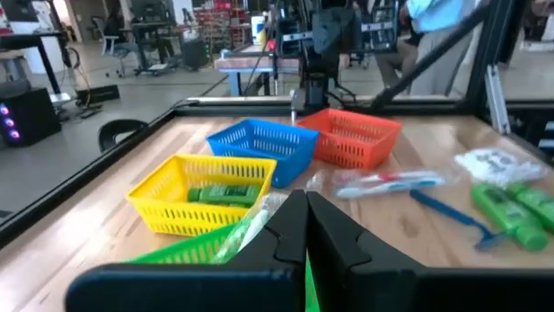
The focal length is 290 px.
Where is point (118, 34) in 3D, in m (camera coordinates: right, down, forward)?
(-2.254, -1.720, 4.121)

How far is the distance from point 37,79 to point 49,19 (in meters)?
0.738

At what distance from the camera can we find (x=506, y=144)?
514 mm

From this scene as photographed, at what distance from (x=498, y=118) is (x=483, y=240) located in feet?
1.266

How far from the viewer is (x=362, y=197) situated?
393 mm

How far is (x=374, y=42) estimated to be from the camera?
455 millimetres

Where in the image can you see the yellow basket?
(161, 194)

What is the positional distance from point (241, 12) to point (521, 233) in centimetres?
432.7

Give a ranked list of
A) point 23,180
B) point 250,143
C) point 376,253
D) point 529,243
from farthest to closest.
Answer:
point 23,180 → point 250,143 → point 529,243 → point 376,253

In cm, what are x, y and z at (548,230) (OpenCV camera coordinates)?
(30.0, 8.2, 31.6)

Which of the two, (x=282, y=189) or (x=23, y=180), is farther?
(x=23, y=180)

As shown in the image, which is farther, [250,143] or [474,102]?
[474,102]

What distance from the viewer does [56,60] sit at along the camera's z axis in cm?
355.8

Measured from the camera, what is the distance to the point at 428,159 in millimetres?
480

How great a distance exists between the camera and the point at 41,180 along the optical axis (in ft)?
6.605

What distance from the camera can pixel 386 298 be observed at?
0.142 feet

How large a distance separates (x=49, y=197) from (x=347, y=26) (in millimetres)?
486

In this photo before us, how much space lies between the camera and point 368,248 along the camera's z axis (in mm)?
63
